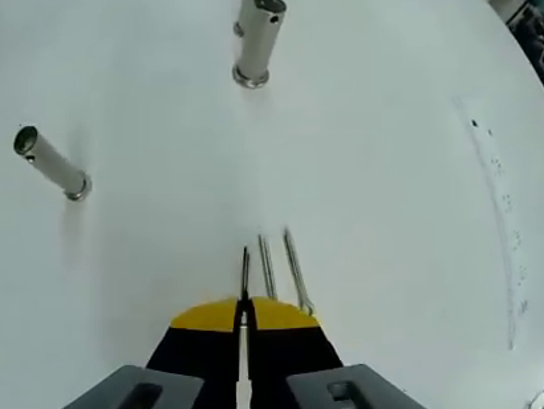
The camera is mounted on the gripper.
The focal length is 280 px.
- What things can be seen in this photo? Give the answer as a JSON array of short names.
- ["gripper with yellow and black fingers", "clevis pins", "cotter pins", "white surface", "clear strip with markings"]
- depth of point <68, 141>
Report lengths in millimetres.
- 140 mm
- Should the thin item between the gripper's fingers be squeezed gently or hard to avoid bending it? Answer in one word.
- Gently
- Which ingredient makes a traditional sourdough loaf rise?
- sourdough starter
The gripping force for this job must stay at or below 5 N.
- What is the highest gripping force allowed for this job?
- The highest gripping force allowed is 5 N.
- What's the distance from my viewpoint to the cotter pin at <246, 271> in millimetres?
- 151 mm
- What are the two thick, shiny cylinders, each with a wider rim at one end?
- metal clevis pins
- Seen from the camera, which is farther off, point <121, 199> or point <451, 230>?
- Point <451, 230>
